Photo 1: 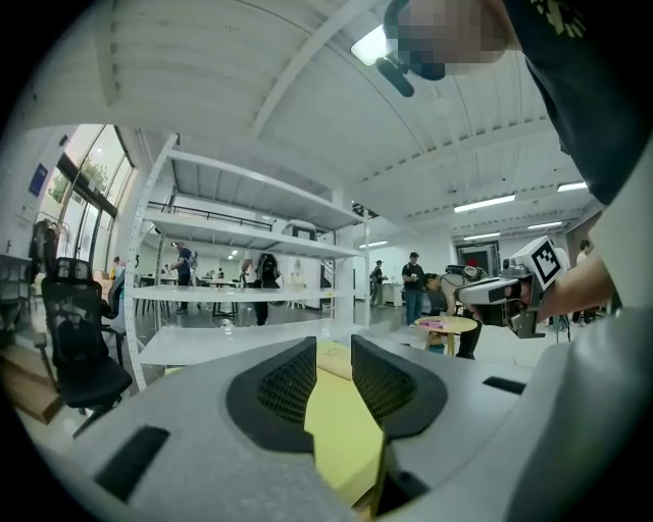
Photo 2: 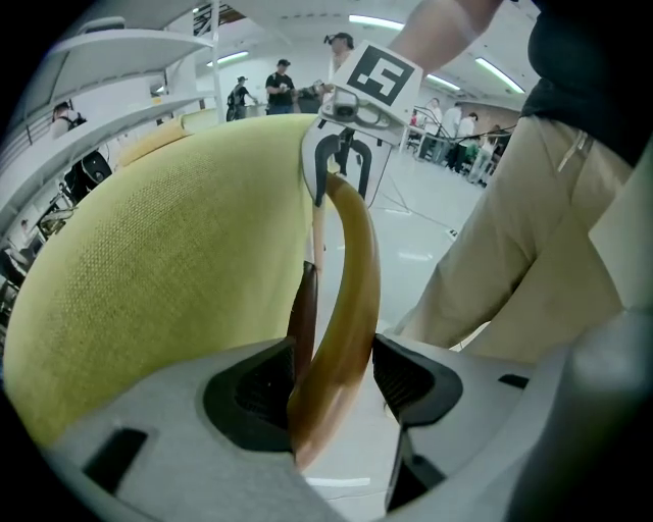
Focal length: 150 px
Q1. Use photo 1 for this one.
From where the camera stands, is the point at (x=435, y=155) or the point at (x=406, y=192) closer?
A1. the point at (x=435, y=155)

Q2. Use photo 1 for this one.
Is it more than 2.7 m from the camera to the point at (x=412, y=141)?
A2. no

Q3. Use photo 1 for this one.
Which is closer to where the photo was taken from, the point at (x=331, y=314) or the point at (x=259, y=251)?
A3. the point at (x=259, y=251)

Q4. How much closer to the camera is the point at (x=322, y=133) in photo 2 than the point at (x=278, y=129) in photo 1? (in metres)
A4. 1.37 m

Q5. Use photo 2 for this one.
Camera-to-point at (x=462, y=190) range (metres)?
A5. 2.15 m

